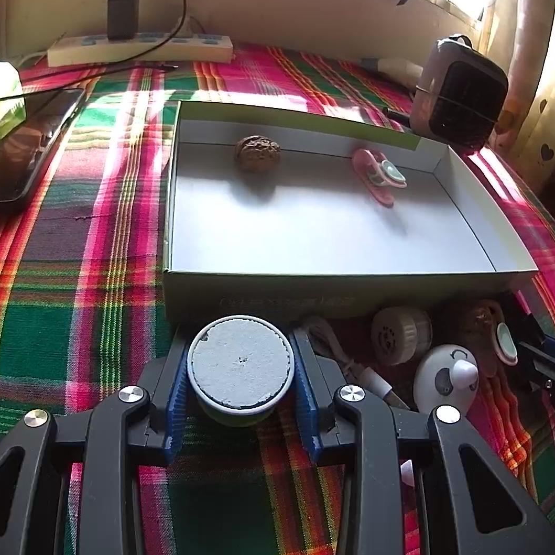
Suppose the wrinkled walnut stays put and the pink clip is blown away from it. Would the pink clip drift to the right in the photo? Yes.
If a person looks straight into the lens, is the pink clip on their right side relative to the wrinkled walnut? No.
